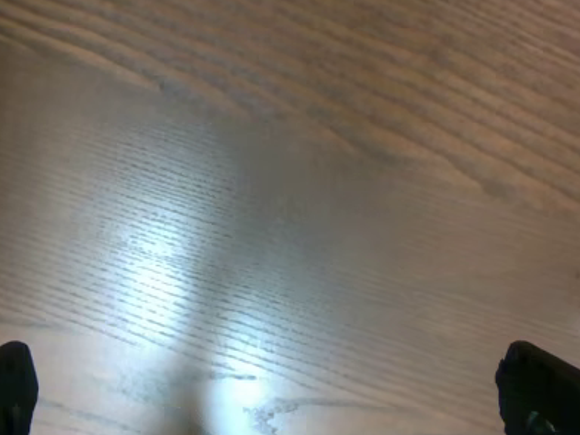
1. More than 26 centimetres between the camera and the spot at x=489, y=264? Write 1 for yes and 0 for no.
1
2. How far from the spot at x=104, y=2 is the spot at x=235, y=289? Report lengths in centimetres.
19.8 centimetres.
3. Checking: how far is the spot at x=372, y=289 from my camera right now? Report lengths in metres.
0.345 metres.
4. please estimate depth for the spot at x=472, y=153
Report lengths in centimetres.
31.9 centimetres.
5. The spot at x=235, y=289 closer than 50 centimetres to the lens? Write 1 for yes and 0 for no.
1
